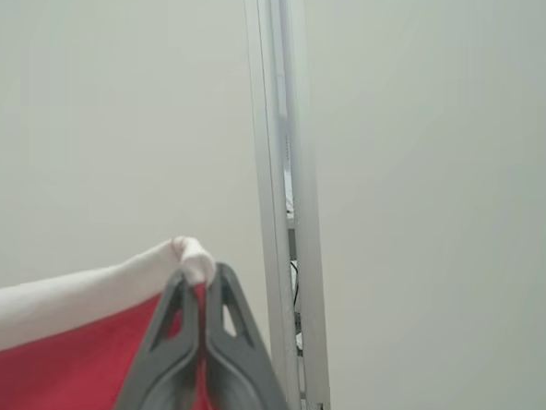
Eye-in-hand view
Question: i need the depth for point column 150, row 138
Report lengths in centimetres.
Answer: Roughly 66.2 cm from the viewpoint.

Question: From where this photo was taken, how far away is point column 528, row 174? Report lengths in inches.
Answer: I'd say 23.4 in.

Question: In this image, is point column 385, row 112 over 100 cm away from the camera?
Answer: No

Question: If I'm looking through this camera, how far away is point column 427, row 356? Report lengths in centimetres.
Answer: The camera is 59.9 cm from point column 427, row 356.

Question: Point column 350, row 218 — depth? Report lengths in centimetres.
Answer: Around 62.5 cm.

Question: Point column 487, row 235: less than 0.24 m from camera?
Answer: No

